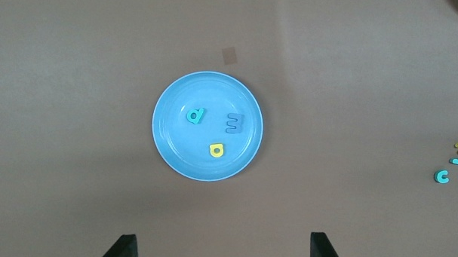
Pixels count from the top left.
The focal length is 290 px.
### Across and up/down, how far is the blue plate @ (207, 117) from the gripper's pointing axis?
Left 0.058 metres and up 0.050 metres

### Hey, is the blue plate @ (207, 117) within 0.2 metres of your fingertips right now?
No

